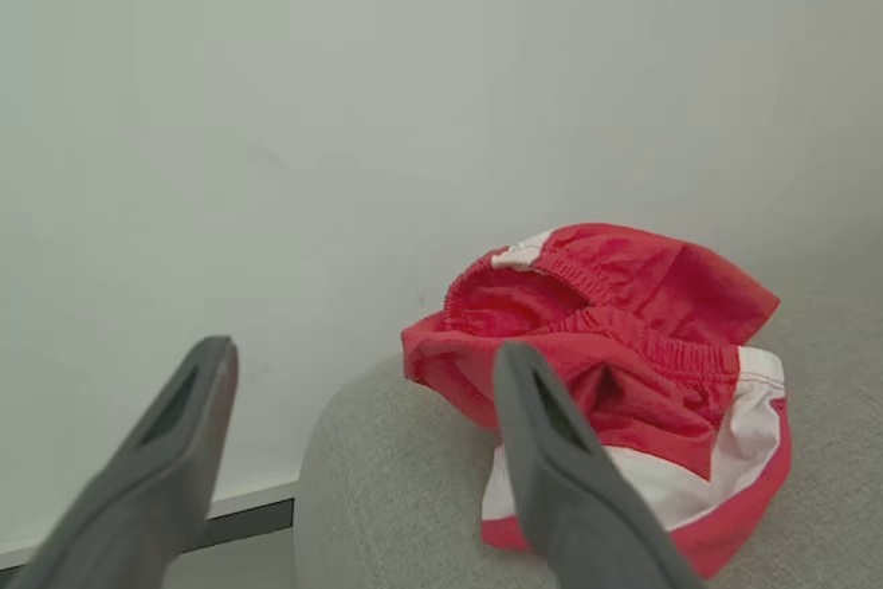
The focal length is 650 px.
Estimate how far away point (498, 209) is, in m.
0.666
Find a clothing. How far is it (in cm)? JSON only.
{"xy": [640, 314], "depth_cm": 28.8}
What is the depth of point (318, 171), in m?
0.612
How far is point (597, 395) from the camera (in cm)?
24.9
